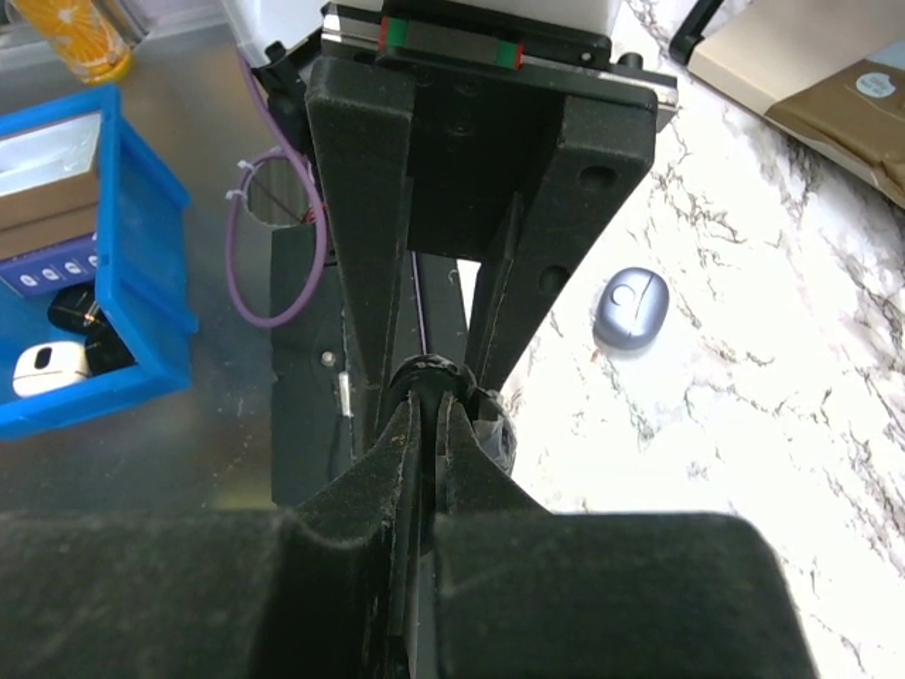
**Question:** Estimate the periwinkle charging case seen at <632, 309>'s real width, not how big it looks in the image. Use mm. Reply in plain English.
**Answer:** The periwinkle charging case seen at <632, 309> is approximately 47 millimeters in width.

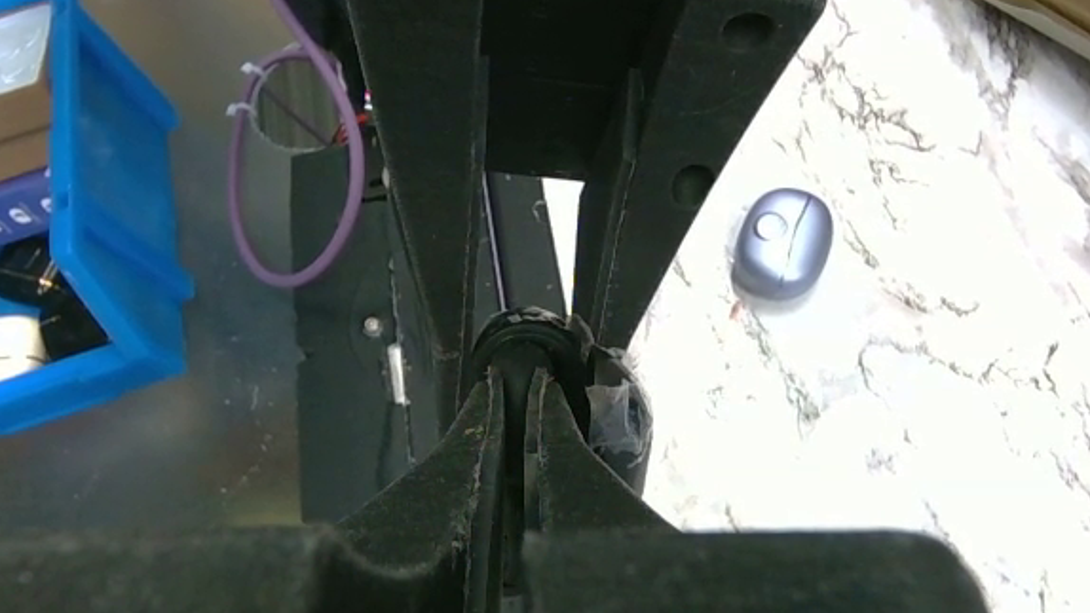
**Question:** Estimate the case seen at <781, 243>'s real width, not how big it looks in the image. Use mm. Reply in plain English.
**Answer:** The case seen at <781, 243> is approximately 49 millimeters in width.

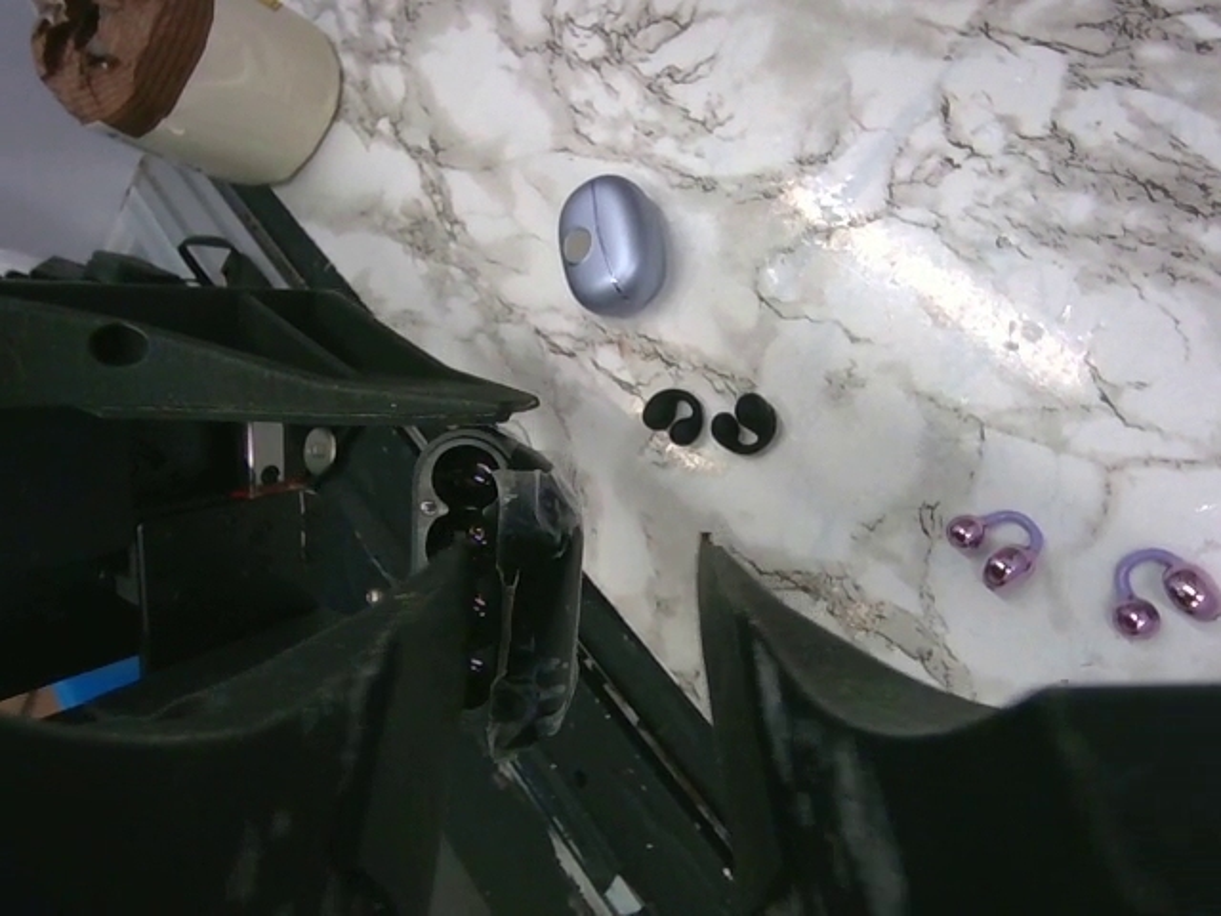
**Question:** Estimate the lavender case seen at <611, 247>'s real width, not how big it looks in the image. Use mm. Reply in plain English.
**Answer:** The lavender case seen at <611, 247> is approximately 47 millimeters in width.

